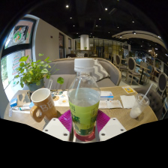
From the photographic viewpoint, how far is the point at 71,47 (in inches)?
205.15

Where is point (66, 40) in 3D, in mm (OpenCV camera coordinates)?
(-1313, -3168, 3862)

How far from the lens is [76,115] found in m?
0.098

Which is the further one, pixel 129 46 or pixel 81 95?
pixel 129 46

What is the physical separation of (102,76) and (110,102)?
0.797 metres

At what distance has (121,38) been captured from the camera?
13.906 ft

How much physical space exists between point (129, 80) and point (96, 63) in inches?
84.05

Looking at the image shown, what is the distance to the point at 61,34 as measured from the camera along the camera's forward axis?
2942mm

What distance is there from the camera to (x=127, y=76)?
2.326 meters

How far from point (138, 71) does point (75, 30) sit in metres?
5.022

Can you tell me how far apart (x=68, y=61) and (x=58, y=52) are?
2.279m

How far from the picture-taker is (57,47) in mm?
2662

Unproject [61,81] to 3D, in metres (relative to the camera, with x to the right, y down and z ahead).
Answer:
(-0.151, -0.015, 0.408)

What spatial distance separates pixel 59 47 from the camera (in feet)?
10.297

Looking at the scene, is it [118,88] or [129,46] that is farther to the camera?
[129,46]

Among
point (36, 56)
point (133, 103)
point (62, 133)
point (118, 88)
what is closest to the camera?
point (62, 133)

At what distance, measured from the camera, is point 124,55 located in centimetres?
527.1

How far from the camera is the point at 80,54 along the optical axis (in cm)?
353.8

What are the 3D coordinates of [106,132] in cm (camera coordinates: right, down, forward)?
(2.9, 6.3, 6.2)

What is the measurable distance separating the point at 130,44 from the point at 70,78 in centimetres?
691.2

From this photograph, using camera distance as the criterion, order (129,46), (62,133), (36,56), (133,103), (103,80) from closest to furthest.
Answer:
(62,133) < (133,103) < (103,80) < (36,56) < (129,46)

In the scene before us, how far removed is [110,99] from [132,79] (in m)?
2.239
